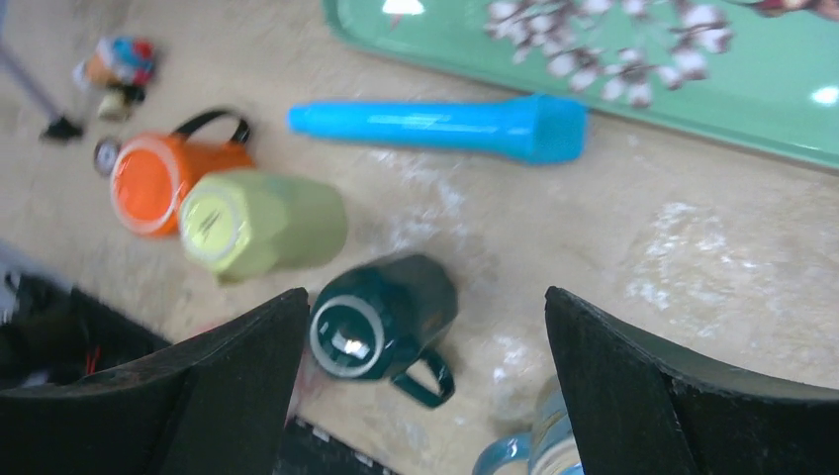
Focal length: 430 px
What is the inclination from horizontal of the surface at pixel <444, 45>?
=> 0 degrees
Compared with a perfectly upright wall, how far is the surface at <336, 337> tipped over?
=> 88 degrees
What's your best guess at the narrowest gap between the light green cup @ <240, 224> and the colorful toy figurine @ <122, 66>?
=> 203 millimetres
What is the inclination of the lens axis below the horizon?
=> 71 degrees
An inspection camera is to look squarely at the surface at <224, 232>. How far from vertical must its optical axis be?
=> 5 degrees
